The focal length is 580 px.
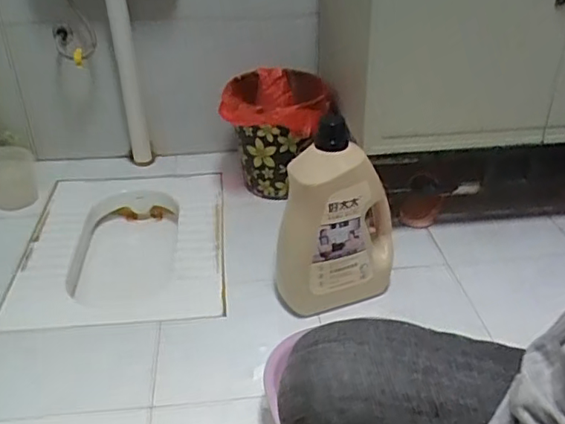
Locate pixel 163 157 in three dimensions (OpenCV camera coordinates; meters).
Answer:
(-0.314, -0.145, 1.534)

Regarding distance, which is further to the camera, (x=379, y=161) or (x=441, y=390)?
(x=379, y=161)

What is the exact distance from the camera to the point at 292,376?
15.45 inches

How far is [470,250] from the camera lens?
1309 millimetres

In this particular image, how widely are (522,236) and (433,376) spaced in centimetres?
101.8

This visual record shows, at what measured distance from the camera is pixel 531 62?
3.479ft

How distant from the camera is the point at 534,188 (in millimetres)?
1253

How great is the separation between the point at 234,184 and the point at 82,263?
47.3cm

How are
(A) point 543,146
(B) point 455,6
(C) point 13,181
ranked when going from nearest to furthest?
(B) point 455,6 → (A) point 543,146 → (C) point 13,181

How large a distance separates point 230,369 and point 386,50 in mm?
611

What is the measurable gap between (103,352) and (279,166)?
0.571 meters

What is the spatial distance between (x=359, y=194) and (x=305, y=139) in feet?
1.163

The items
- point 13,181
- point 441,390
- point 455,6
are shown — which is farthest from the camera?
point 13,181

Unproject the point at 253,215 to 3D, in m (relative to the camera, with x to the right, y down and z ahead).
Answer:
(-0.065, 0.007, 1.280)

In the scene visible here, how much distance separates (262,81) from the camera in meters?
1.356

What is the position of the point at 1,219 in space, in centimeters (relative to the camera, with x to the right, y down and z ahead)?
(-63.7, 1.8, 131.0)

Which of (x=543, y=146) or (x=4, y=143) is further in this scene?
(x=4, y=143)

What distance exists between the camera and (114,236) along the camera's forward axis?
4.807 ft

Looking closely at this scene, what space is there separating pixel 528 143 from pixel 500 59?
8.33 inches

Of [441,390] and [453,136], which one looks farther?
[453,136]

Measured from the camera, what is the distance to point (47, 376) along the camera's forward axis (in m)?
1.003

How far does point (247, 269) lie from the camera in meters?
1.181

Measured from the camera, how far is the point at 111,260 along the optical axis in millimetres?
1442
